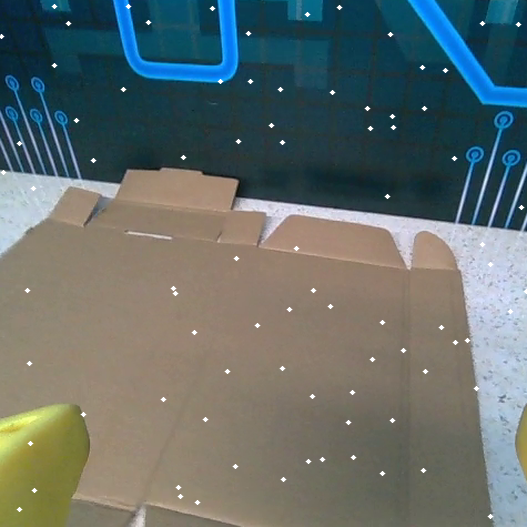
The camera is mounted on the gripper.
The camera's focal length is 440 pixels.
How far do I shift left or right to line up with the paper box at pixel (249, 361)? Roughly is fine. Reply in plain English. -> 40 millimeters left, roughly.
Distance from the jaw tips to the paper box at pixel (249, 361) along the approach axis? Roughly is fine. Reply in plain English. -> Something like 215 millimeters.
